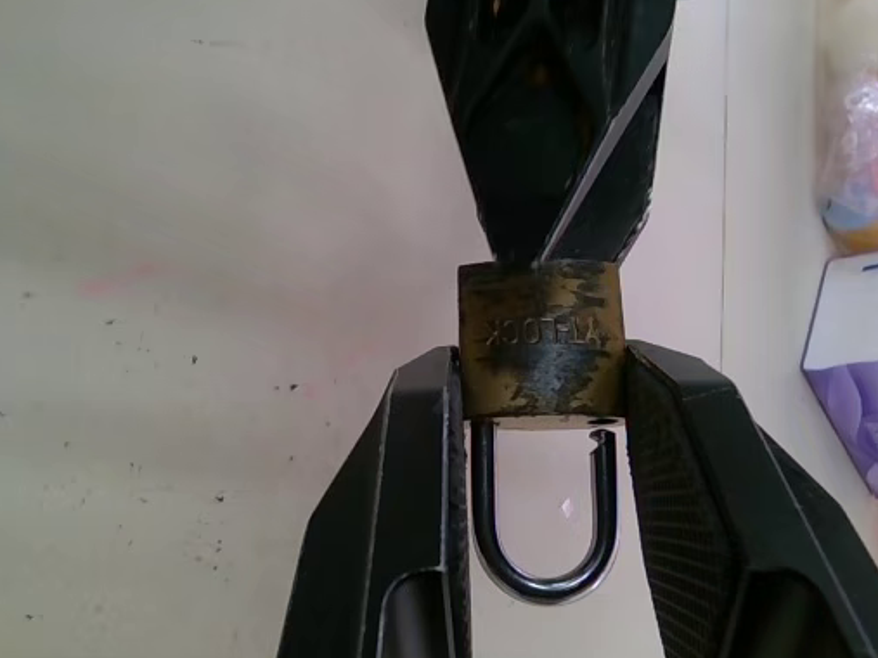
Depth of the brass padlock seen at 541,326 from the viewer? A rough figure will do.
Approximately 0.09 meters.
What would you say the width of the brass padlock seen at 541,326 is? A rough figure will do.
Approximately 0.02 meters.
